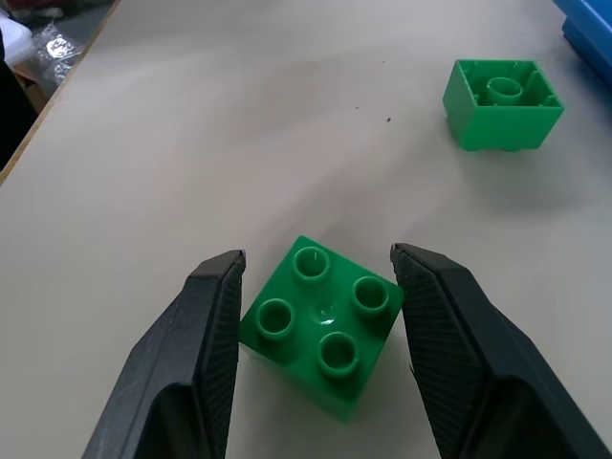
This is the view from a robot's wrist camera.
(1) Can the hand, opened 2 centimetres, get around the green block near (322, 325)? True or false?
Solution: False.
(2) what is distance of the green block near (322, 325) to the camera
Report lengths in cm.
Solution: 8.9 centimetres.
